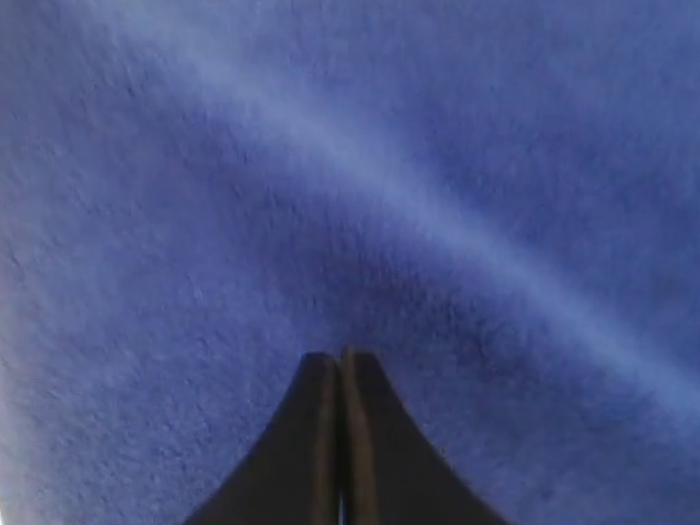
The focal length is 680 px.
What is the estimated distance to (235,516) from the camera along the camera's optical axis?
7.2 cm

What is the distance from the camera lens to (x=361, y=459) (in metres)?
0.085

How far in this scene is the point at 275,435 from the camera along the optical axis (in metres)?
0.089

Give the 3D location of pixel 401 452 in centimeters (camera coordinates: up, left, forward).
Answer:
(-2.3, -0.6, 8.5)

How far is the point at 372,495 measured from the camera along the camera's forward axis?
0.076 m

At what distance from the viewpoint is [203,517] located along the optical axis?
7.2 centimetres

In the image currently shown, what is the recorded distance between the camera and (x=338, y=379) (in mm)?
105

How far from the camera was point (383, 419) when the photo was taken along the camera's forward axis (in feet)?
0.305

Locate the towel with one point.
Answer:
(373,129)

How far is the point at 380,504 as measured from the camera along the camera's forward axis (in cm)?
7.4

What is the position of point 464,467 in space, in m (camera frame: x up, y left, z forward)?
(-0.039, -0.022, 0.133)
